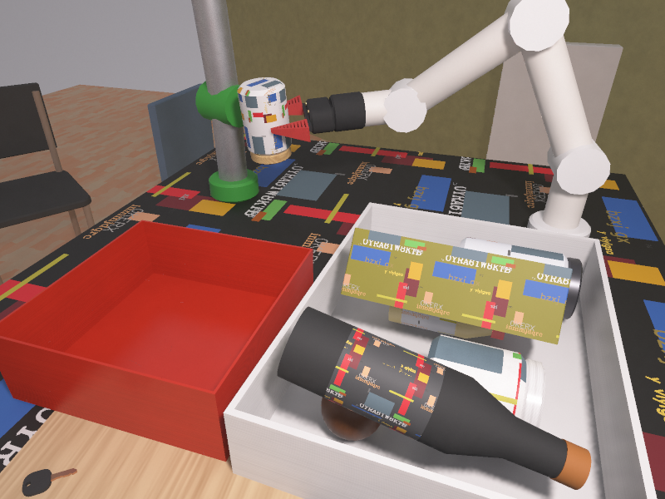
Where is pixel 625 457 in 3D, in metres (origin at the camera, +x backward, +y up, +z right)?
(-0.364, -0.157, 0.221)

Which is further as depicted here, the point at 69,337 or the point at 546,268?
the point at 69,337

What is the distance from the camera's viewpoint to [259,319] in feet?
1.895

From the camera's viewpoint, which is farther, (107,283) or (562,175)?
(562,175)

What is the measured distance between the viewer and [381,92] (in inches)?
29.31

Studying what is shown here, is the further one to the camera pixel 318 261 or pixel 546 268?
pixel 318 261

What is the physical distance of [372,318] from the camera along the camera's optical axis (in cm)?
58.1

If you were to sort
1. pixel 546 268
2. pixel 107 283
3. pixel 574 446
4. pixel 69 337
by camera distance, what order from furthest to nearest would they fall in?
pixel 107 283 → pixel 69 337 → pixel 546 268 → pixel 574 446

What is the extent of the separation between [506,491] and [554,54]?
50.9 cm

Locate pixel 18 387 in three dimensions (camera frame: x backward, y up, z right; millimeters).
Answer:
(-462, -132, -300)

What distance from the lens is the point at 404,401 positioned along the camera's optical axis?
0.343 metres

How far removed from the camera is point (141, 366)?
0.510 m

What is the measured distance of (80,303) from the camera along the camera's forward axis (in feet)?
1.768

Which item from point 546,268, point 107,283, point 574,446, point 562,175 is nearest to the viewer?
point 574,446

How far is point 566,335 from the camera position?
558 millimetres

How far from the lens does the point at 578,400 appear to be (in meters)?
0.476

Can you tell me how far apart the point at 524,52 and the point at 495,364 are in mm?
430

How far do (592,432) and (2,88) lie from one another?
7.691 feet

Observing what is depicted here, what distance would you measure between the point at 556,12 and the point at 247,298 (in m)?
0.509

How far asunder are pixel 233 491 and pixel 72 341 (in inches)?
10.63

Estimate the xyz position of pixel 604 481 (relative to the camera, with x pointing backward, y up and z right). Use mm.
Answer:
(-398, -192, 225)

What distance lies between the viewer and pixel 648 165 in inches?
87.96

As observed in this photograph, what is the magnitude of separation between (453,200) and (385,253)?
440 millimetres
